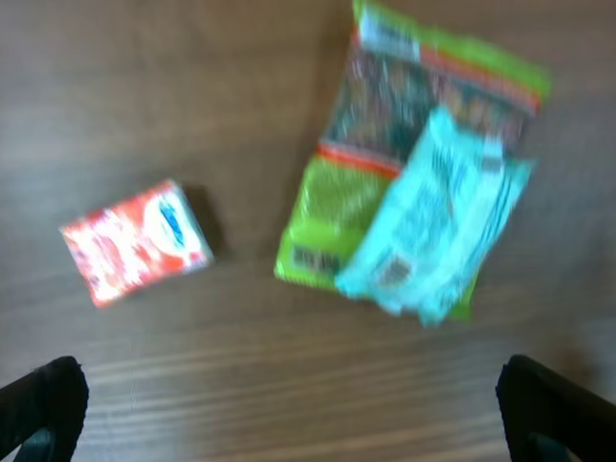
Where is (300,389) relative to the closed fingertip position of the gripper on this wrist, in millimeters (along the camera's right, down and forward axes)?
(-1, 77, 197)

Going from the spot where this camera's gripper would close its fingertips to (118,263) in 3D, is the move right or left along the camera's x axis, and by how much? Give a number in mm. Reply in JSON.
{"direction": "left", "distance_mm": 106}

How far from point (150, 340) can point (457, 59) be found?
26.8 cm

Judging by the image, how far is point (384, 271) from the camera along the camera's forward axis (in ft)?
0.842

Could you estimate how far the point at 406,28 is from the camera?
25.3cm

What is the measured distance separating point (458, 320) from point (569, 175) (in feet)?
0.425

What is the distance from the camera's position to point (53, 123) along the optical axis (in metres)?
0.256

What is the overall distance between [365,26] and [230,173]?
123 millimetres

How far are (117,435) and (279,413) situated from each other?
0.367 feet

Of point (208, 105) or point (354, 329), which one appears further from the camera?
point (354, 329)

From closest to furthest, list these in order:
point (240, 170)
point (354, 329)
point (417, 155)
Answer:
1. point (417, 155)
2. point (240, 170)
3. point (354, 329)

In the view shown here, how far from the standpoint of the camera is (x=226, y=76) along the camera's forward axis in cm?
26.6

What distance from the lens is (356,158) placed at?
264 mm

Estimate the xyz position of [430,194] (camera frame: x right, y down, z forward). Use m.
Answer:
(0.072, -0.022, 0.250)

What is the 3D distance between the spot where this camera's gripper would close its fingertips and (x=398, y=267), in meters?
0.172

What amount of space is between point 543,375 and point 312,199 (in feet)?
0.640

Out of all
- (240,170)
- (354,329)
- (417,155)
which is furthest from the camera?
(354,329)

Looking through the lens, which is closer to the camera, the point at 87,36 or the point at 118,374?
the point at 87,36

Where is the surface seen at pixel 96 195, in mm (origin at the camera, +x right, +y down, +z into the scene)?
(-136, -23, 263)

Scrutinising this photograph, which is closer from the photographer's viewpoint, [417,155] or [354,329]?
[417,155]

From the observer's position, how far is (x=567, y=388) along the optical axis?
0.251 ft

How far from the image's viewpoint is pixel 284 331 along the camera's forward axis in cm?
28.6

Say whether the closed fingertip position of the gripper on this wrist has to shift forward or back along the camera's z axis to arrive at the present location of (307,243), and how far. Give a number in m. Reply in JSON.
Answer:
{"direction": "forward", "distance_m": 0.175}

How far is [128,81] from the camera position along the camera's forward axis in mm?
259

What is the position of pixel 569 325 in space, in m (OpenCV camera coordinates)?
(0.193, 0.070, 0.312)

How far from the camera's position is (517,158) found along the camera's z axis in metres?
0.294

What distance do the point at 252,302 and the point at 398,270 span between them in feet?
0.326
